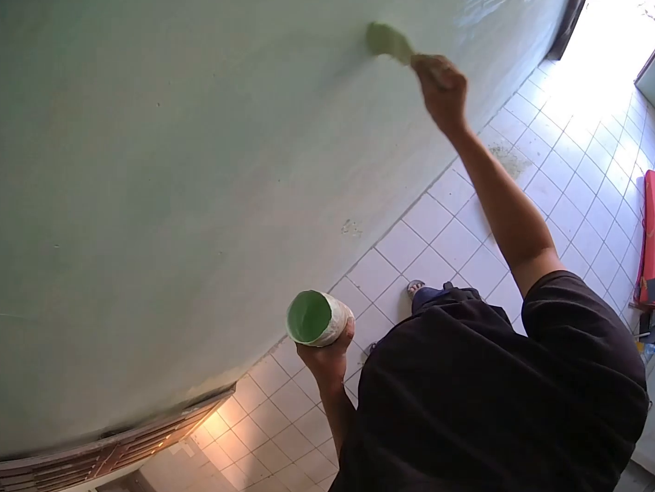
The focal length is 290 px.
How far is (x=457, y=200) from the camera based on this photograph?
1.429 meters

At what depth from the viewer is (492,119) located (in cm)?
141.1

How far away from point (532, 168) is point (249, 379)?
2.153 metres

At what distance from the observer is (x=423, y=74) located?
14.20 inches

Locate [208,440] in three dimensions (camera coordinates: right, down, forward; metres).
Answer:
(-0.888, 1.430, 1.613)

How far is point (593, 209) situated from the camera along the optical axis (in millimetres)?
1163

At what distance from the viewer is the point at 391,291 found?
1457 mm

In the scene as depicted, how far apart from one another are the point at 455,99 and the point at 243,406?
188.9cm

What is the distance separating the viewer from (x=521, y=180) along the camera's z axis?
1.324 m

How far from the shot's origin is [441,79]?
347 millimetres

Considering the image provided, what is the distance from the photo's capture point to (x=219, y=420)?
160.1cm

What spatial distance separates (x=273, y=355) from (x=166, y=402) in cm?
75.7

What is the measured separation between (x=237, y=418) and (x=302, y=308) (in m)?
1.570

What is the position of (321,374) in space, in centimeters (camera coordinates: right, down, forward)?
(-1.0, 22.3, 45.9)

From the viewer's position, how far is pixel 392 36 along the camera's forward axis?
372 millimetres

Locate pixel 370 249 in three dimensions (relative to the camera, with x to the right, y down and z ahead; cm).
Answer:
(23.4, 2.0, 154.4)

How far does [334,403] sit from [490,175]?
0.454 metres

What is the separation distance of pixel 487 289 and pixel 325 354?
1270 millimetres
